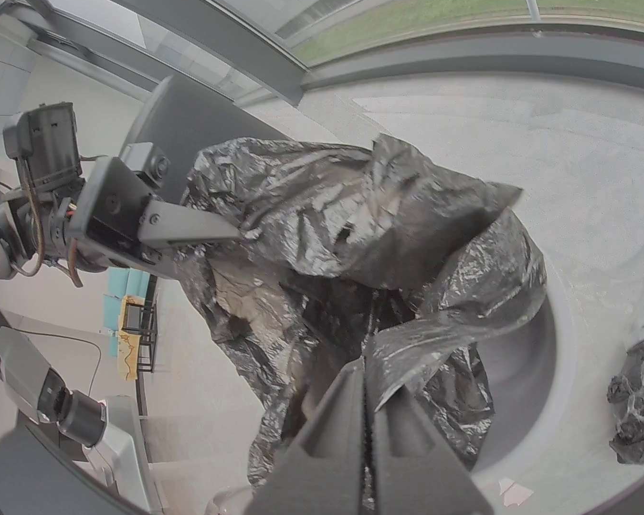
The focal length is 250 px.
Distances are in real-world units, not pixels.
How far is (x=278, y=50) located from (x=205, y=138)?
0.817 metres

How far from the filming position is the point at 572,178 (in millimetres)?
235

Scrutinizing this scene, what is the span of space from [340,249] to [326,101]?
87.5 cm

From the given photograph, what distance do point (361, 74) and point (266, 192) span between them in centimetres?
73.0

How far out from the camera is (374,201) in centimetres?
10.4

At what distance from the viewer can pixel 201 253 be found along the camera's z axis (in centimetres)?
15.3

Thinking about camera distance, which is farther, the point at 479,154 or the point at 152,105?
the point at 479,154

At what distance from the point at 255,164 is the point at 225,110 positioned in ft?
0.981

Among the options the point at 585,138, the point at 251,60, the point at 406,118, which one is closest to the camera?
the point at 585,138

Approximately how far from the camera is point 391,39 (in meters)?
0.503

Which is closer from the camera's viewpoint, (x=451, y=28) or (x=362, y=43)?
(x=451, y=28)

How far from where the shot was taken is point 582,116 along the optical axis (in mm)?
217

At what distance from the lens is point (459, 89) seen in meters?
0.401

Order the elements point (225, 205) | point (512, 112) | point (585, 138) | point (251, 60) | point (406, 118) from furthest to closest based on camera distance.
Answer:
point (251, 60) > point (406, 118) > point (512, 112) > point (585, 138) > point (225, 205)

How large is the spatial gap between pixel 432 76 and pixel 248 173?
0.582 meters

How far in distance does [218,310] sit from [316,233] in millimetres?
100

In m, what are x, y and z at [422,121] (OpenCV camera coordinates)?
(0.213, -0.295, 0.462)

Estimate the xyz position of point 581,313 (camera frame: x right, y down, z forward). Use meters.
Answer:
(0.326, 0.084, 0.211)

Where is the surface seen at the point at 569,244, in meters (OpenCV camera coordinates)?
(0.331, -0.009, 0.235)

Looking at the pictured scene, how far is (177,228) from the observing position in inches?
5.51

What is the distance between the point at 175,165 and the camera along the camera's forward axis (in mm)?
292

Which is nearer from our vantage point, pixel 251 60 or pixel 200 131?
pixel 200 131

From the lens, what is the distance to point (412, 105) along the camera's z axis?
493 mm
